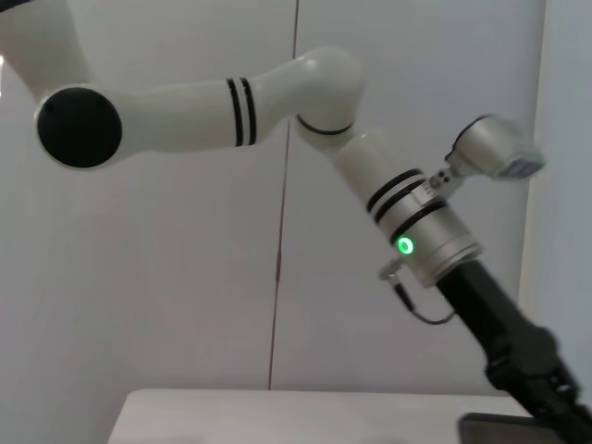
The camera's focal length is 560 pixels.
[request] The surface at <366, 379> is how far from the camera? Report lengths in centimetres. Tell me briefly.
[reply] 80.8cm, roughly.
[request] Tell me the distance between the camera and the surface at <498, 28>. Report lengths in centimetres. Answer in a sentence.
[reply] The camera is 78.6cm from the surface at <498, 28>.
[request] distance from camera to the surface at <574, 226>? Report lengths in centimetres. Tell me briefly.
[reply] Maybe 71.7cm.
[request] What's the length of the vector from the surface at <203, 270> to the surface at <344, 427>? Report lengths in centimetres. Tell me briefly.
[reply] ~27.5cm
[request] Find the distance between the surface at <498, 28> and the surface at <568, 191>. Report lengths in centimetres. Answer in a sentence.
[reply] They're about 24.7cm apart.
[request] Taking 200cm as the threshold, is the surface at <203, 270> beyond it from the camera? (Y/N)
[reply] N.
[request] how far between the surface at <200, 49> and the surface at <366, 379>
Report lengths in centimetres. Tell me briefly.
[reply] Best guess: 51.2cm.
